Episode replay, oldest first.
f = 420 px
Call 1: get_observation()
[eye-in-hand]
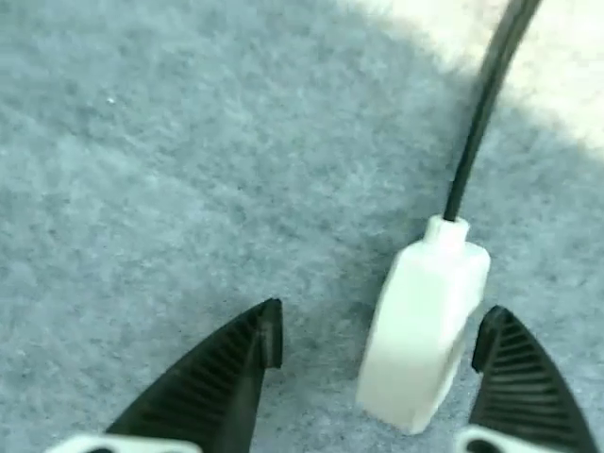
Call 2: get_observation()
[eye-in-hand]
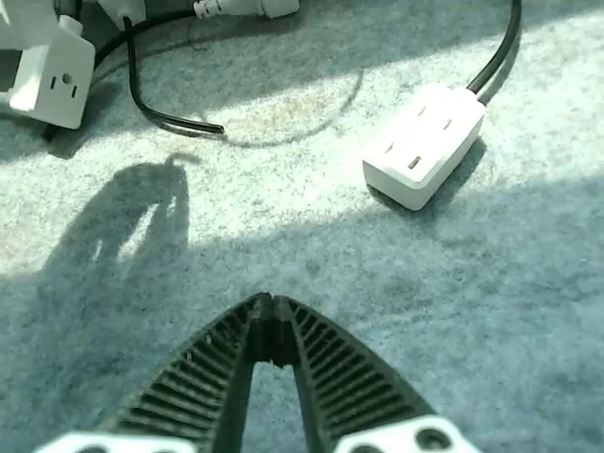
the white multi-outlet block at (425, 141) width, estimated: 31 millimeters
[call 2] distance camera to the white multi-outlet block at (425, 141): 165 millimeters
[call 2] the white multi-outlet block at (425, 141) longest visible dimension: 57 millimeters
